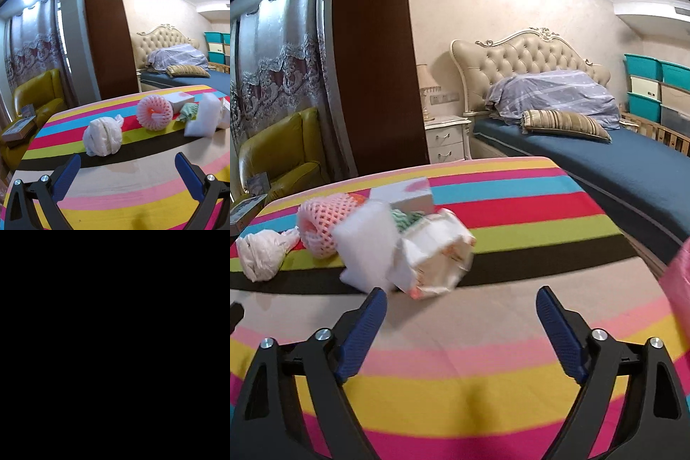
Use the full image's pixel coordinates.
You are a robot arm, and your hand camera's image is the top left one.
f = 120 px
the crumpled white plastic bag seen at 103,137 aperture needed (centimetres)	7.8
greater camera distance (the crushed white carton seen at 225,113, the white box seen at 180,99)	white box
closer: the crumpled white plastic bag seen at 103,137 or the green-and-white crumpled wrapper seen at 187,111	crumpled white plastic bag
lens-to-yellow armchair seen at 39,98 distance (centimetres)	111.2
